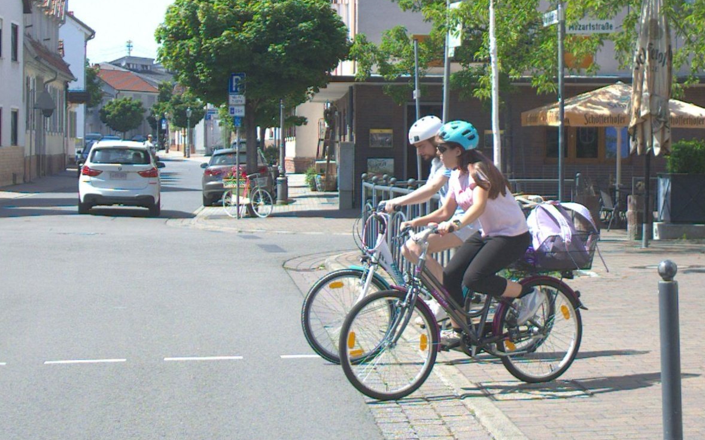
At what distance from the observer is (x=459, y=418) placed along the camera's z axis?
10.5 m

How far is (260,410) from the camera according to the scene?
10.9 meters

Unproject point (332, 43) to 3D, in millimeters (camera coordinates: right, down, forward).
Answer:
(-405, -3571, 41754)

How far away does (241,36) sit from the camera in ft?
136

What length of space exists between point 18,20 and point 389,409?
55.2 m

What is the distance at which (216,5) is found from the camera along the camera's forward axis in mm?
42276

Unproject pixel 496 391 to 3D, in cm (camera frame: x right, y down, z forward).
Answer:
(80, 95, 1151)

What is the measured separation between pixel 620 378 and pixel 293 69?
3189cm

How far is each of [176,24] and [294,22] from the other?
282cm

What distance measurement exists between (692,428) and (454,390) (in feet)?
5.97

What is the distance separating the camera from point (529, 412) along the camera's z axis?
34.7ft

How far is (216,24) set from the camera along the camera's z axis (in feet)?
139

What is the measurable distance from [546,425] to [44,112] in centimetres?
6217

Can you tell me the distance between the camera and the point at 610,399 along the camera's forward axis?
11088 mm

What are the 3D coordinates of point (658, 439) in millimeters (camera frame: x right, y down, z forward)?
(1417, 1012, 9618)

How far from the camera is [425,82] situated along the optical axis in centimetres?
4051

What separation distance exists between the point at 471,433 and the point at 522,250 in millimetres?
1544

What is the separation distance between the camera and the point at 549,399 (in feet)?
36.3
